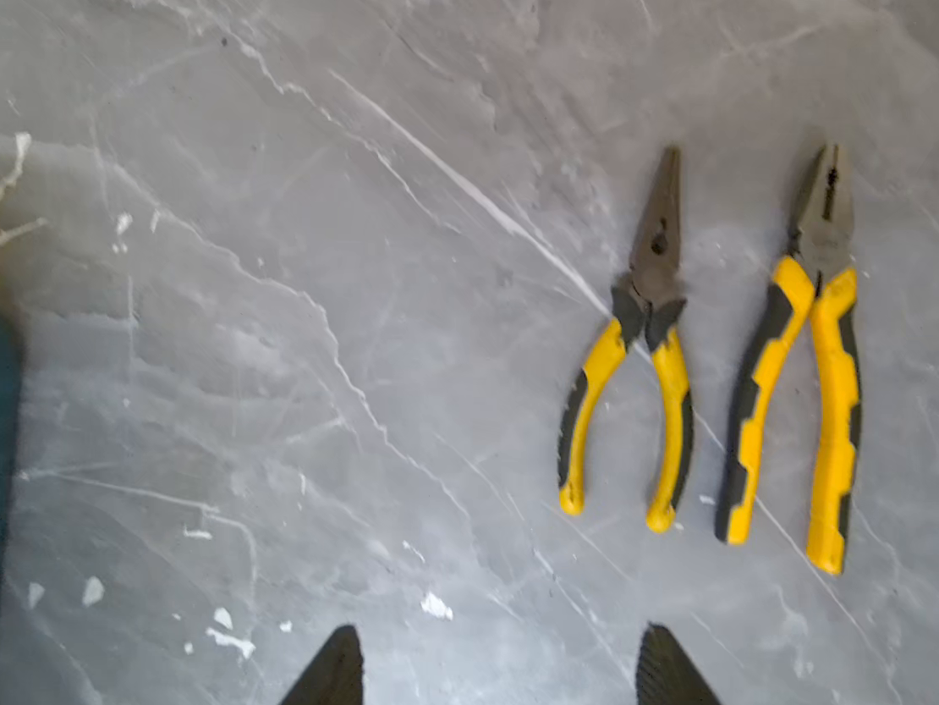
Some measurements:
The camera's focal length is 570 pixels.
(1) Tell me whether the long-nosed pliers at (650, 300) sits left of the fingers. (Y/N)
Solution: N
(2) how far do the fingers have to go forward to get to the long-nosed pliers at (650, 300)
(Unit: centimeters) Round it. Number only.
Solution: 18
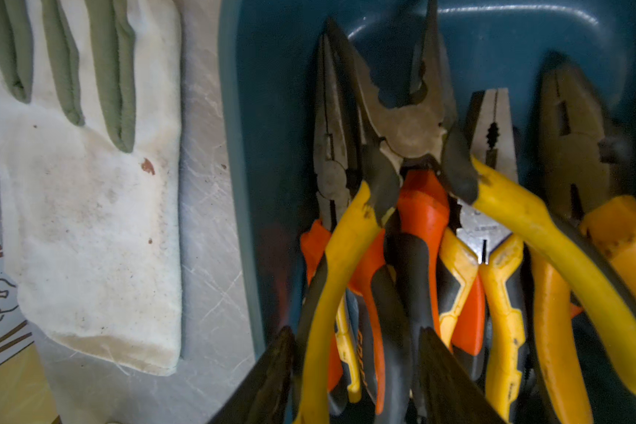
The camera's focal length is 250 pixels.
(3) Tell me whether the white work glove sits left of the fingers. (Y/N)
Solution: Y
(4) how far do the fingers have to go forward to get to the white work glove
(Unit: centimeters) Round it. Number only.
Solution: 8
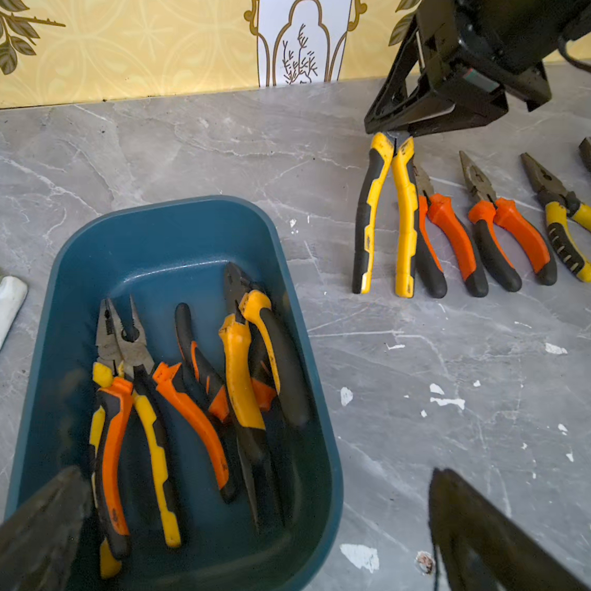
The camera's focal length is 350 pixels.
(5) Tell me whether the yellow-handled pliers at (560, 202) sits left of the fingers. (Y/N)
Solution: N
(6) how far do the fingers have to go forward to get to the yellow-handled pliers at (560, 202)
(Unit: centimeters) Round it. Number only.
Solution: 27
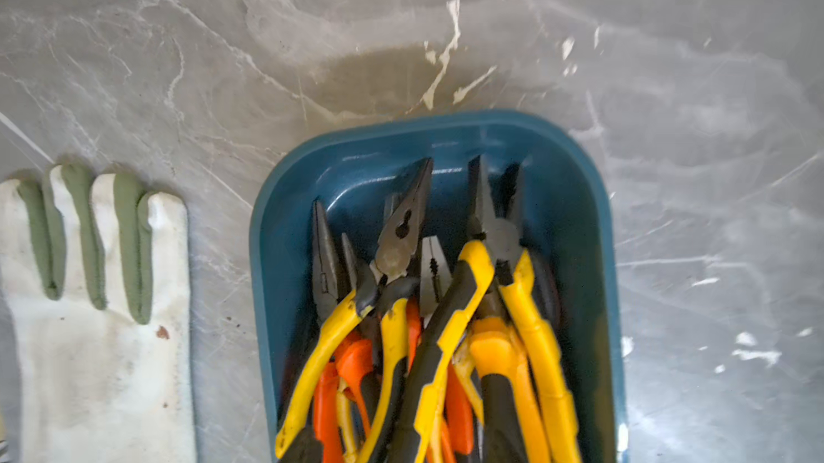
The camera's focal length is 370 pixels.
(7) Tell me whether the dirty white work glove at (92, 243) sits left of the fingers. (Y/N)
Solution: Y
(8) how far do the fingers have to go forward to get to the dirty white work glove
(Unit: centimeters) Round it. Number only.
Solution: 16
